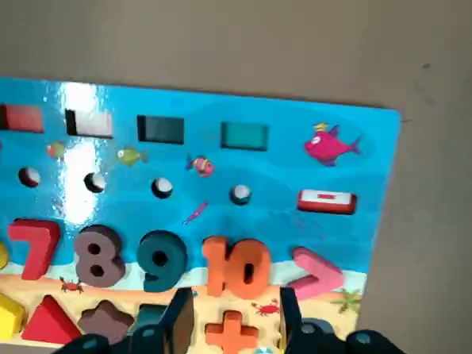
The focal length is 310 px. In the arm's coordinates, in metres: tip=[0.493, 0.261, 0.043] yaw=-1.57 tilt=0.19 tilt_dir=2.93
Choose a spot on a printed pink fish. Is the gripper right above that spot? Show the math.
Printed pink fish: at (203, 166)
Spot straight below the gripper: (244, 260)
Error right in the picture ≈ -0.023 m
Error up in the picture ≈ 0.059 m
Picture right, in the arm's axes = (cos(yaw), sin(yaw)) = (cos(-1.57), sin(-1.57)) = (0.001, -1.000)
Picture up, in the arm's axes = (-sin(yaw), cos(yaw)) = (1.000, 0.001)
Move = error right · picture right + error up · picture up = -0.023 · (0.001, -1.000) + 0.059 · (1.000, 0.001) = (0.059, 0.023) m
New position = tip + move = (0.493, 0.261) + (0.059, 0.023) = (0.552, 0.284) m
Length of the move = √(0.059² + 0.023²) = 0.063 m
Lined up (within 0.02 m)? 0.063 ≥ 0.02, so no
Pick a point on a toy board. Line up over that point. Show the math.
Toy board: at (143, 194)
Spot straight below the gripper: (244, 260)
Error right in the picture ≈ -0.062 m
Error up in the picture ≈ 0.042 m
Picture right, in the arm's axes = (cos(yaw), sin(yaw)) = (cos(-1.57), sin(-1.57)) = (0.001, -1.000)
Picture up, in the arm's axes = (-sin(yaw), cos(yaw)) = (1.000, 0.001)
Move = error right · picture right + error up · picture up = -0.062 · (0.001, -1.000) + 0.042 · (1.000, 0.001) = (0.042, 0.062) m
New position = tip + move = (0.493, 0.261) + (0.042, 0.062) = (0.535, 0.323) m
Length of the move = √(0.042² + 0.062²) = 0.075 m
Lined up already (within 0.02 m)? 0.075 ≥ 0.02, so no
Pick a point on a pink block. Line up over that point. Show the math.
Pink block: at (325, 278)
Spot straight below the gripper: (244, 260)
Error right in the picture ≈ 0.051 m
Error up in the picture ≈ -0.011 m
Picture right, in the arm's axes = (cos(yaw), sin(yaw)) = (cos(-1.57), sin(-1.57)) = (0.001, -1.000)
Picture up, in the arm's axes = (-sin(yaw), cos(yaw)) = (1.000, 0.001)
Move = error right · picture right + error up · picture up = 0.051 · (0.001, -1.000) + (-0.011) · (1.000, 0.001) = (-0.011, -0.051) m
New position = tip + move = (0.493, 0.261) + (-0.011, -0.051) = (0.482, 0.210) m
Length of the move = √((-0.011)² + (-0.051)²) = 0.052 m
Lined up already (within 0.02 m)? 0.052 ≥ 0.02, so no
